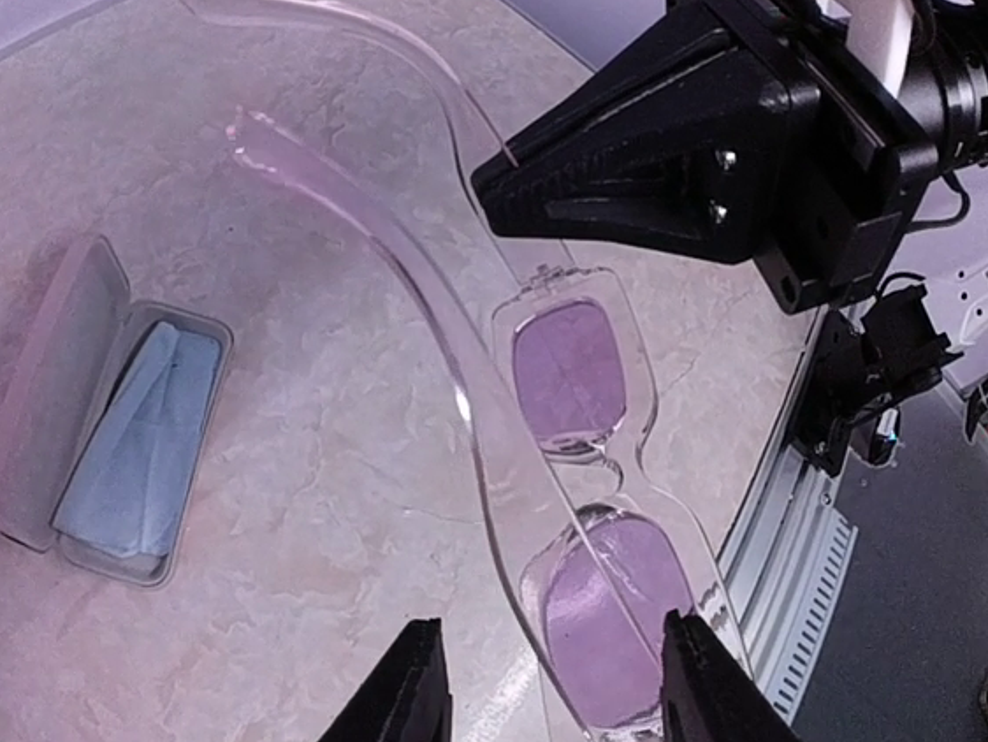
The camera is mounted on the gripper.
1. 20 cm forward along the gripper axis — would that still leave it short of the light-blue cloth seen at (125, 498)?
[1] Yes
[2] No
2
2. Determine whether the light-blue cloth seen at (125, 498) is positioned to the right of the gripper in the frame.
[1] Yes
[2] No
2
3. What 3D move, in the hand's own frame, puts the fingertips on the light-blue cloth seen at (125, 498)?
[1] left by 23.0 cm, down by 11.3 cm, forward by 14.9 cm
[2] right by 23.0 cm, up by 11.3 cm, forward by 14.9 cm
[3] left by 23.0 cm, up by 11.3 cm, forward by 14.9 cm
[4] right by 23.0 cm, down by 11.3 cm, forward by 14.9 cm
1
